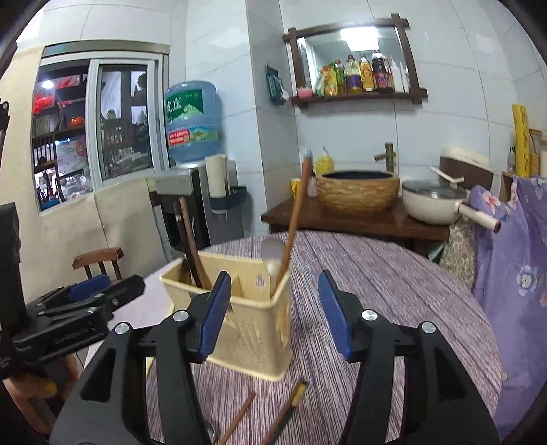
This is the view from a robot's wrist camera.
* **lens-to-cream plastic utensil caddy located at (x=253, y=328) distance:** 18cm
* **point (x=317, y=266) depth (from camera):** 48cm
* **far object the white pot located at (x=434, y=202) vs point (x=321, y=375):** the white pot located at (x=434, y=202)
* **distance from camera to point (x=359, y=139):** 102cm
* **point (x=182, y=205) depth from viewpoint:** 26cm
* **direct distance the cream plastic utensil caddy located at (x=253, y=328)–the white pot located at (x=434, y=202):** 68cm
